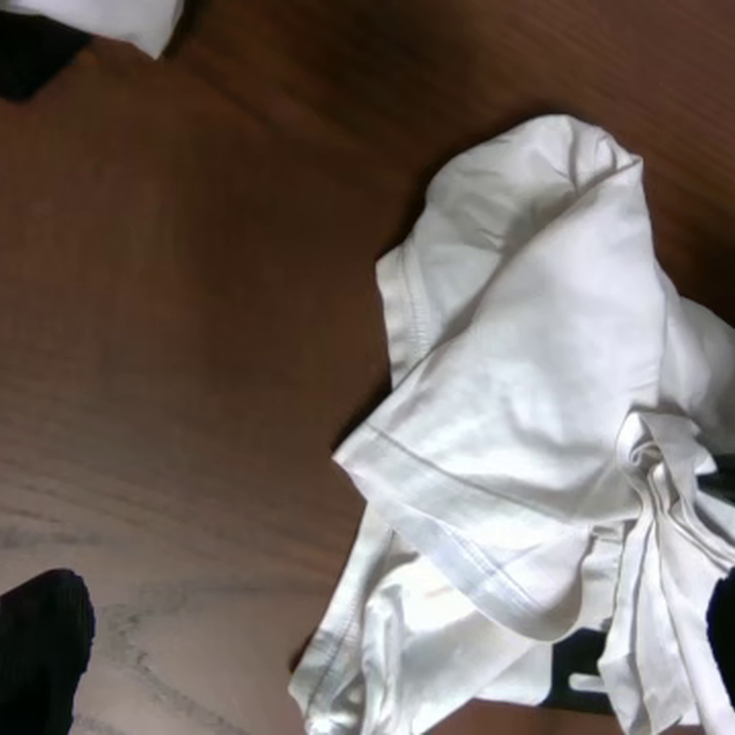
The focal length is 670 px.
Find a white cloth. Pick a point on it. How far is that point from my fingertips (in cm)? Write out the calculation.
Where the fingertips would meet: pixel (397, 604), depth ≈ 9.5 cm
White cloth: pixel (576, 380), depth ≈ 31.6 cm
Ahead = object depth - fingertip depth = 31.6 - 9.5 = 22.1 cm
Right of the fingertips ≈ 8.3 cm
Down from the fingertips ≈ -2.8 cm
Total distance = √(ahead² + right² + down²) = √(22.1² + 8.3² + (-2.8)²) = 23.8 cm
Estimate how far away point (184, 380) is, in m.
0.276
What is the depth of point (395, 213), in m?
0.306
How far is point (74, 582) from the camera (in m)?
0.093
